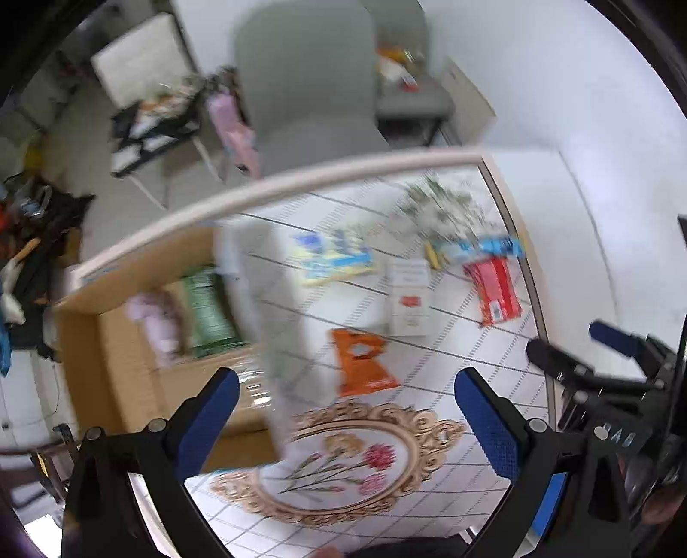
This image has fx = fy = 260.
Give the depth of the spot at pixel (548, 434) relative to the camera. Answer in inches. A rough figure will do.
The spot at pixel (548, 434) appears at a camera distance of 2 in.
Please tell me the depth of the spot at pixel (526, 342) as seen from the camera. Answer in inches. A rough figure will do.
The z-distance from the camera to the spot at pixel (526, 342) is 14 in.
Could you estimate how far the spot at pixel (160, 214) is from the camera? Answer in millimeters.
The range from the camera to the spot at pixel (160, 214) is 1076 mm.
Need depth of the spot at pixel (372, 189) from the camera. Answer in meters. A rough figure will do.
The spot at pixel (372, 189) appears at a camera distance of 0.38 m.
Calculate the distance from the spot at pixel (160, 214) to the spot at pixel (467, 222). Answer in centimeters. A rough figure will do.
The vector from the spot at pixel (160, 214) to the spot at pixel (467, 222) has a length of 138 cm.
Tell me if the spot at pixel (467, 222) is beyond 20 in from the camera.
no
